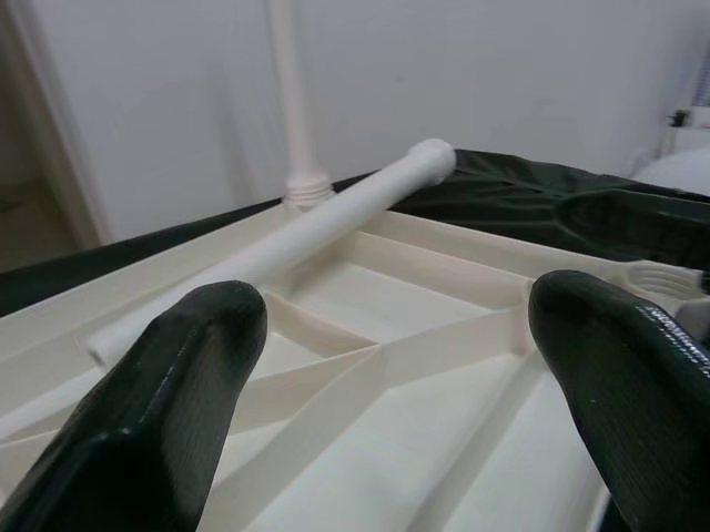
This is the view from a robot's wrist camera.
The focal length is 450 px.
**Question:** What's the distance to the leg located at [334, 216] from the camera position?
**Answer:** 36.5 centimeters

